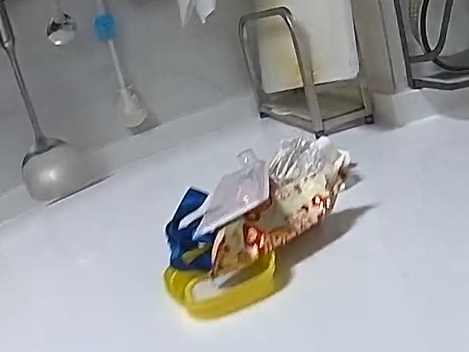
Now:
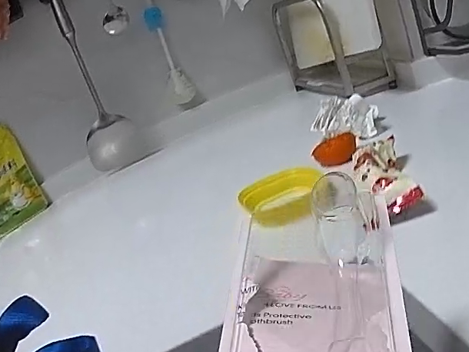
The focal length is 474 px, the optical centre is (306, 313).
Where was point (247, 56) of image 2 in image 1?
[208, 75]
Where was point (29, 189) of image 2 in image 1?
out of view
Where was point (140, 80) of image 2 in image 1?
[86, 98]
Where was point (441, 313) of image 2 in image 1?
out of view
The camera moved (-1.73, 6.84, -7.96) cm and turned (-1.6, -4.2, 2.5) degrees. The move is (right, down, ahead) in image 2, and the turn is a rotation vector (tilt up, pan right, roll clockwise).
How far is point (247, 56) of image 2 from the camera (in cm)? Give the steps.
In image 1: (208, 75)
Lens distortion: too large to triangulate
Depth by eye ~ 74.1 cm
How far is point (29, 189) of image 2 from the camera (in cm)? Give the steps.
In image 1: out of view, so can't triangulate
Depth by eye ~ 68.8 cm
